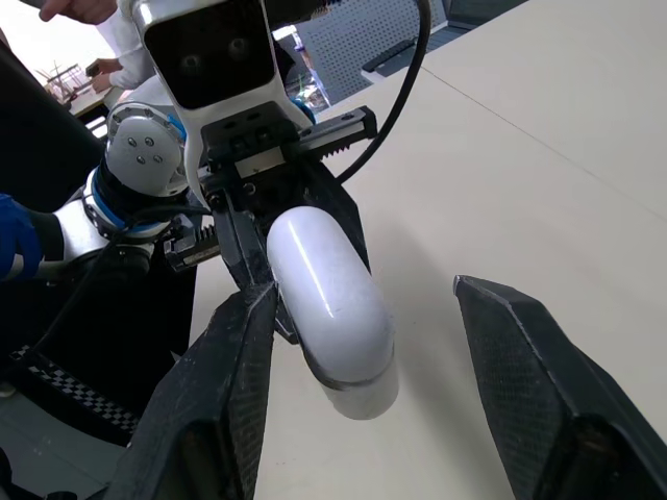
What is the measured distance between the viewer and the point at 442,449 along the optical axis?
0.24m

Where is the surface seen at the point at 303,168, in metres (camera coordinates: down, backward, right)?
(-0.036, -0.173, -0.013)

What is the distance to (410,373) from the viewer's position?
28.1cm

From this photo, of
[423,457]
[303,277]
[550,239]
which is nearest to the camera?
[303,277]

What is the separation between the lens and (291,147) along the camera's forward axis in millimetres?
171

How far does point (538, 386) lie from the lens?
0.07 m

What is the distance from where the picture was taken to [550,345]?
0.219ft

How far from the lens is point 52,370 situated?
2.005 ft

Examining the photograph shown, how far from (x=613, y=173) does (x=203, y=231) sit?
333mm

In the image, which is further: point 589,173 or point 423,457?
point 589,173

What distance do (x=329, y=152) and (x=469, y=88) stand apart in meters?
0.44

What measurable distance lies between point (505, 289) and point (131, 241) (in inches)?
12.32

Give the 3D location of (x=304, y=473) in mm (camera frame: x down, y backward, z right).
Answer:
(142, -260, -19)

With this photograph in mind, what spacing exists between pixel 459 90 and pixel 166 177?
42.8 cm

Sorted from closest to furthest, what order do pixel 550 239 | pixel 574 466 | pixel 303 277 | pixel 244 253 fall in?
pixel 574 466, pixel 303 277, pixel 244 253, pixel 550 239

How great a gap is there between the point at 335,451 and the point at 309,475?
22 mm

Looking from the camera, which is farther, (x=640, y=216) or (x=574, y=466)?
(x=640, y=216)

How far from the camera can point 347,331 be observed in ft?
0.28

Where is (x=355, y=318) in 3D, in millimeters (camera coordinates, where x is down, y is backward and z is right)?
(14, -85, 4)

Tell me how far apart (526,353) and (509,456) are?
0.073ft

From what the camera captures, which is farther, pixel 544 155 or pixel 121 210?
pixel 544 155

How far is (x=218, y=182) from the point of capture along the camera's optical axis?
163mm

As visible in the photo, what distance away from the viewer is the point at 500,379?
79mm
